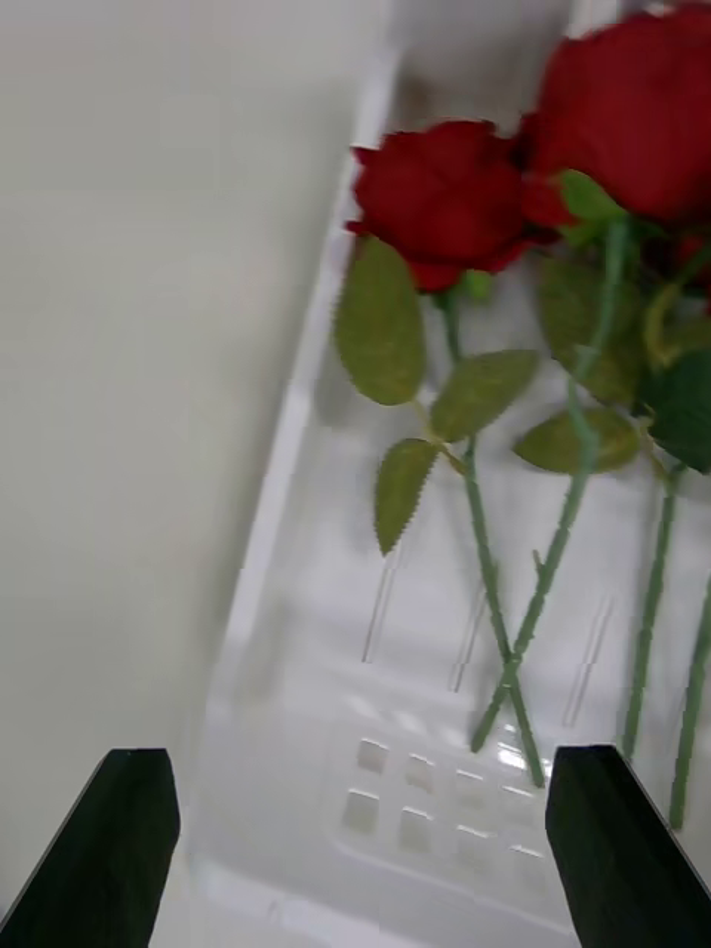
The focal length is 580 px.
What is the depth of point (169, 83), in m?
0.311
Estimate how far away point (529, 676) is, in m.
0.292
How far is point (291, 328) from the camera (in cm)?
31.0
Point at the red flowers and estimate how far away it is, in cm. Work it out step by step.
Location: (459, 200)
Endpoints: (358, 219), (520, 195)
Size in the image = √((520 − 358)² + (219 − 195)²) = 164 px
True size ≈ 6.4 cm
Depth = focal length × true size / size in the image = 580 × 6.4 / 164 = 22.6 cm
